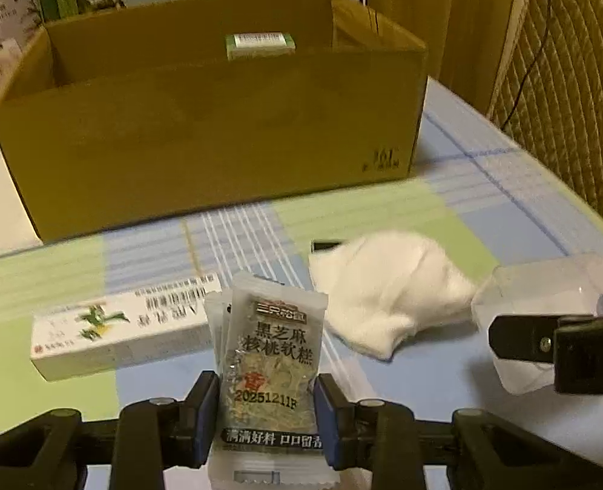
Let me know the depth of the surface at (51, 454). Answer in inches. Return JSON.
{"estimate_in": 2.7}
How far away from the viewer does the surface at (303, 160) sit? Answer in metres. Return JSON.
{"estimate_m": 0.360}
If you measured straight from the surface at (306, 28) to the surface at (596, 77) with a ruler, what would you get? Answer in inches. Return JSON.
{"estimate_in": 23.7}
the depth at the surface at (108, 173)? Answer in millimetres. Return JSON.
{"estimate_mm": 311}
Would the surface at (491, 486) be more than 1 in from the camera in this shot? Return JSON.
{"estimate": true}
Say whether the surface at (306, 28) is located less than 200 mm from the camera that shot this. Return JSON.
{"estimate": false}
